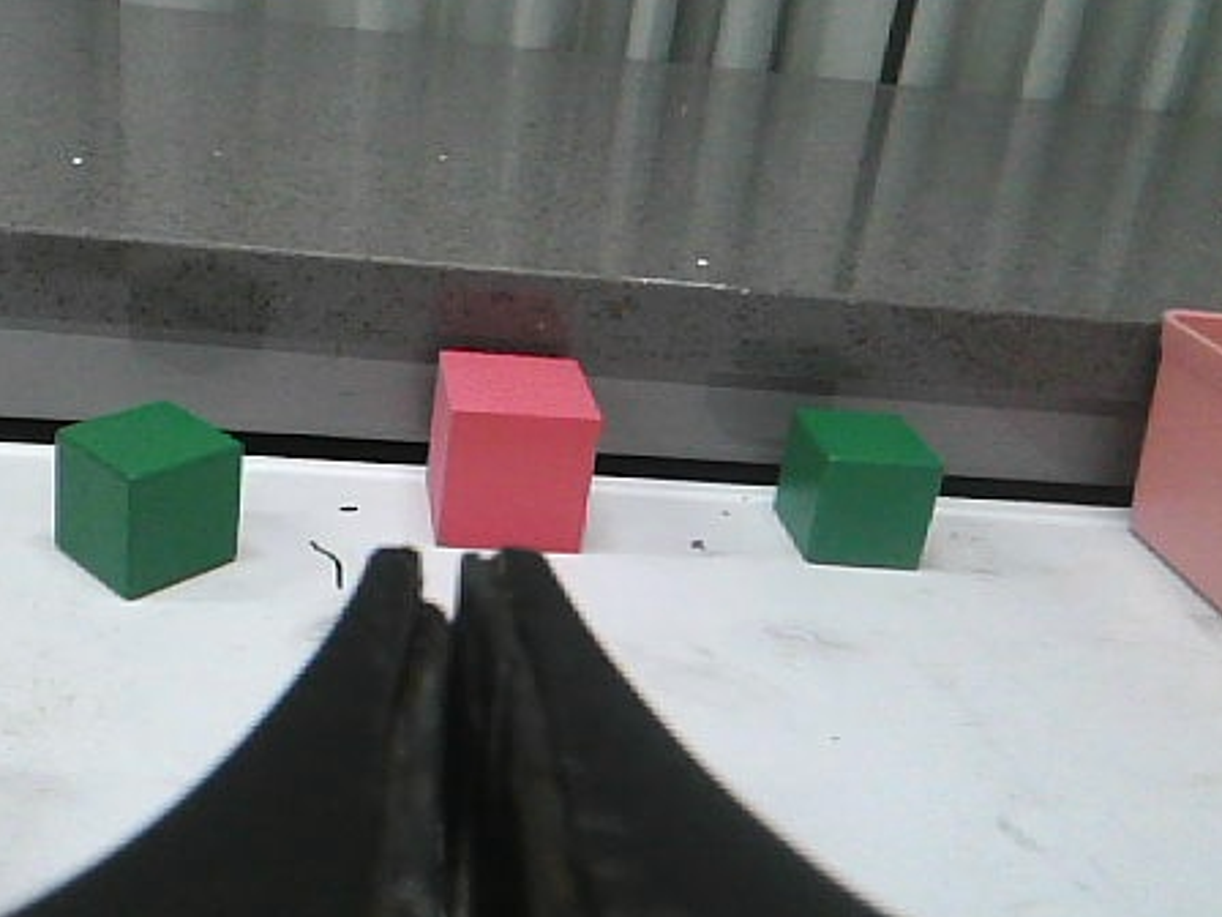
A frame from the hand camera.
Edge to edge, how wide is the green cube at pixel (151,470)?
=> 6.5 centimeters
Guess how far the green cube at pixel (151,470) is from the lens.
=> 45.7 centimeters
